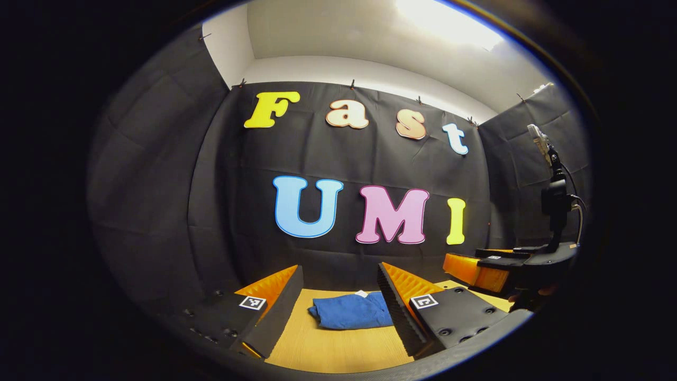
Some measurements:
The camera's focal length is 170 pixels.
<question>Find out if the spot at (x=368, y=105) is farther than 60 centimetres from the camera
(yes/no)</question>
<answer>yes</answer>
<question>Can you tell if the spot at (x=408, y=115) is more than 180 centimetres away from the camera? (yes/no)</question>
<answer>no</answer>
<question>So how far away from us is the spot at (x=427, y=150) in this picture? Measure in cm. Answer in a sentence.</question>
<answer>That's 85.7 centimetres.</answer>
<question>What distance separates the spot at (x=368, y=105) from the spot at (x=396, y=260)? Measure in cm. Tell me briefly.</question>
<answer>About 98.6 centimetres apart.</answer>
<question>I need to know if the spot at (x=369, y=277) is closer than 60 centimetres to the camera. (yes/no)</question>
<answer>no</answer>
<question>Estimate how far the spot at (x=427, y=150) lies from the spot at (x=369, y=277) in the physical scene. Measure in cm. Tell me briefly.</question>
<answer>Around 84.6 centimetres.</answer>
